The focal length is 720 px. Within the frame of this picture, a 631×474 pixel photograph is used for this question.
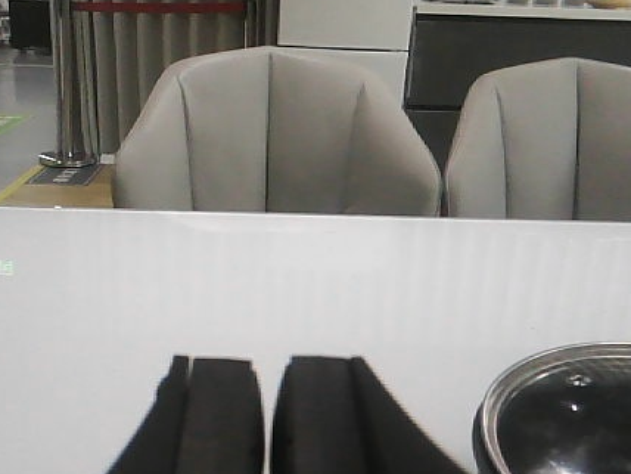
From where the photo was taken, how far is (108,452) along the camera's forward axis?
42.8cm

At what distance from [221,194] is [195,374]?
1047mm

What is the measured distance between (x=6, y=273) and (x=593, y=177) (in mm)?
931

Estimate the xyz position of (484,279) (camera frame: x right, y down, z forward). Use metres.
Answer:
(0.165, 0.042, 0.724)

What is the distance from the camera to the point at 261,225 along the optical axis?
2.772ft

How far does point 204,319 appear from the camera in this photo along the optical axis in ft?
1.976

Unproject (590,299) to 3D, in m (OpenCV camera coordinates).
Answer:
(0.254, 0.058, 0.695)

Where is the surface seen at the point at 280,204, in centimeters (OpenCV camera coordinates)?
(-5.7, -5.3, 117.5)

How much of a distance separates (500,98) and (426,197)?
9.06 inches

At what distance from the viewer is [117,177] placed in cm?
102.0

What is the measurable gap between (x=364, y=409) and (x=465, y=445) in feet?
1.270

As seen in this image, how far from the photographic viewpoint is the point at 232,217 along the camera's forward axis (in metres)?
0.860

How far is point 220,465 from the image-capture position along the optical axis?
3.37 inches

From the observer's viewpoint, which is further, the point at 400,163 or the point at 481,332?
the point at 400,163

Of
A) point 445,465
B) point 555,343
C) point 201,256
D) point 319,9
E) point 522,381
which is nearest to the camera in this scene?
point 445,465

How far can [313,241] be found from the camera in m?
0.802

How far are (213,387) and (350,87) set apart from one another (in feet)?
3.537

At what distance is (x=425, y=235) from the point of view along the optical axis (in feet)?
2.771

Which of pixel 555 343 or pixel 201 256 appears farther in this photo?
pixel 201 256

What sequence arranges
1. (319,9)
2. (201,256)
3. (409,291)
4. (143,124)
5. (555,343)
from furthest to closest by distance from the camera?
(319,9), (143,124), (201,256), (409,291), (555,343)

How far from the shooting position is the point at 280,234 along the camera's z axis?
82.2 cm

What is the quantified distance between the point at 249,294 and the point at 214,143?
52.0 centimetres

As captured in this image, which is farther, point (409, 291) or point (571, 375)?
point (409, 291)
